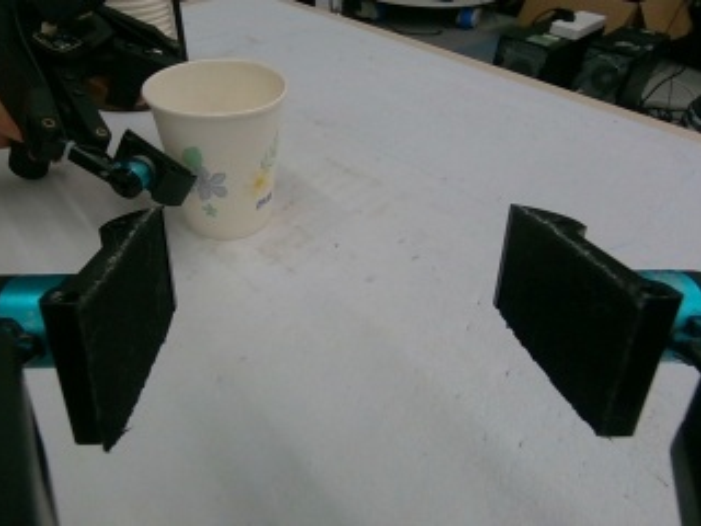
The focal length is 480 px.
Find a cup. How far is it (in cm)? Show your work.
Pixel: (211, 97)
Edges: (214, 60), (214, 237)
Span in the image = 237 - 60 = 177 px
True span: about 9.8 cm
Distance from the camera = focal length * true span / span in the image = 480 * 9.8 / 177 = 26.6 cm
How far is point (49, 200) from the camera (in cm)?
30.3
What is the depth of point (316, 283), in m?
0.250
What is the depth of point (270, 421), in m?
0.191
